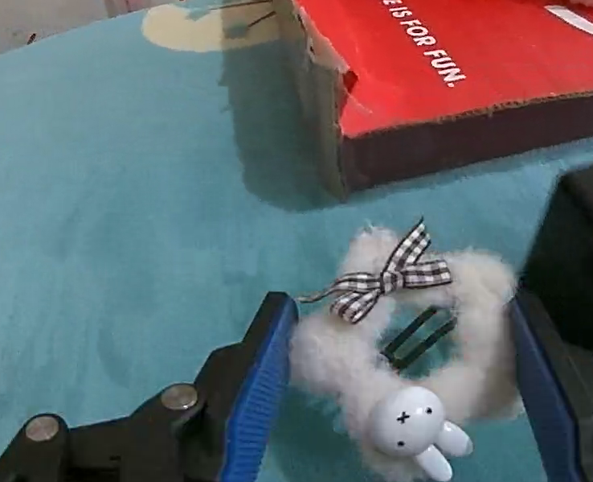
The spot at <381, 428> and the spot at <427, 277>: which is further from the camera? Format: JSON
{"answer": "spot at <427, 277>"}
Give the depth of the spot at <477, 430> relative to the camera. (Unit: centimeters) Format: JSON
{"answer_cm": 13.8}
What depth would a depth sensor at the camera report for the spot at <196, 107>, in centimeters? Format: JSON
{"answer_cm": 26.1}
Tell me how far into the scene the spot at <361, 423> sits, measured from the camera. (Unit: centimeters) Format: JSON
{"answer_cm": 10.0}
How far is the spot at <397, 13> from where the picture was taken, in centimeters? Format: JSON
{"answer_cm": 29.8}
Tell me how far it is between the spot at <427, 277> and the spot at <397, 13>. (Unit: centimeters) Format: JSON
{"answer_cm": 24.4}
From where this photo was taken, how far away is the spot at <500, 98>, in centimeters? Format: JSON
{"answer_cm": 22.7}
